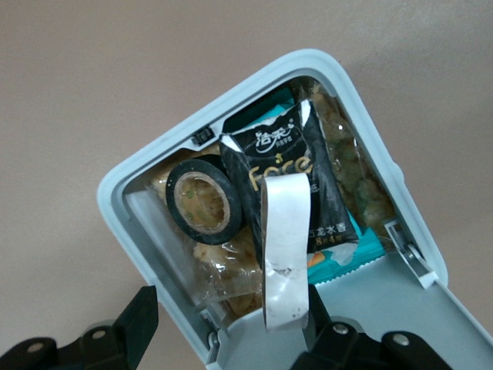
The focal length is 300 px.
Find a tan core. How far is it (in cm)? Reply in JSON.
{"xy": [202, 203], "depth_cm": 18.2}
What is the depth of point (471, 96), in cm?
23.3
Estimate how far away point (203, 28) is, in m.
0.26
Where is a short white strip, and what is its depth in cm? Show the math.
Position in the image: (285, 246)
Edges: (285, 175), (285, 328)
Size in pixels = 328 - 175 = 153 px
Actual size ≈ 6.8 cm
Depth = focal length × actual size / size in pixels = 300 × 6.8 / 153 = 13.3 cm
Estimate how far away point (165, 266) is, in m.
0.19
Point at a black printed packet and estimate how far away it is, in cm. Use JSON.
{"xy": [285, 165], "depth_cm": 14.4}
